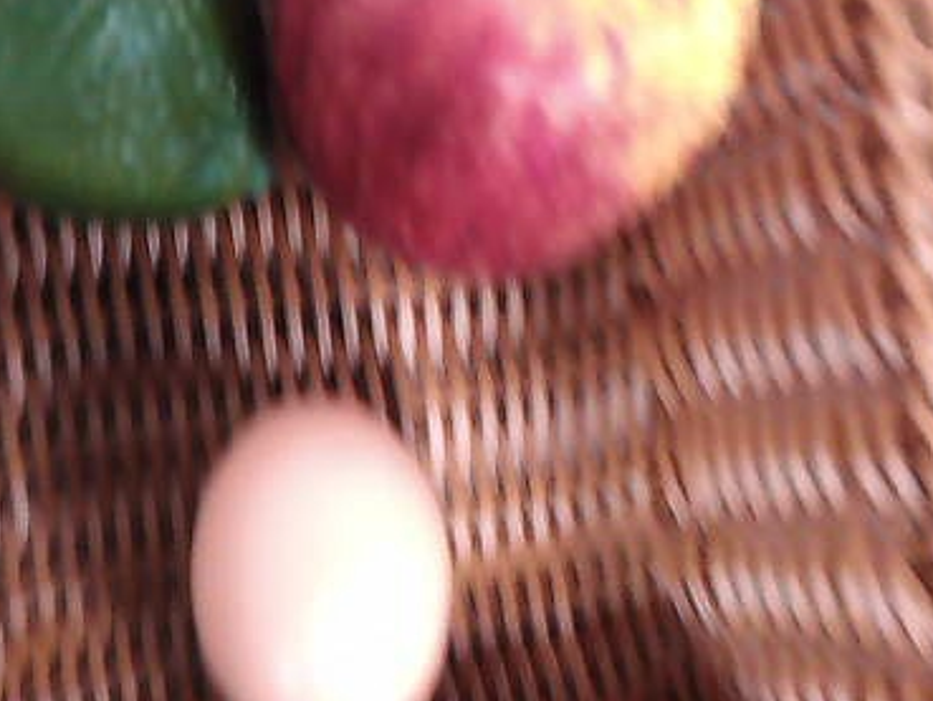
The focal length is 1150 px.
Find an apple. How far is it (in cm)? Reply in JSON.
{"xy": [506, 69], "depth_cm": 15.0}
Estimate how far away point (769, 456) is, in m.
0.202
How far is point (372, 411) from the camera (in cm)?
22.0
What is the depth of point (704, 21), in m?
0.155
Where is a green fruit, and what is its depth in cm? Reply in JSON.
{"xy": [64, 31], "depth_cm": 16.2}
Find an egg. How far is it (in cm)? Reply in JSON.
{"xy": [322, 575], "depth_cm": 18.0}
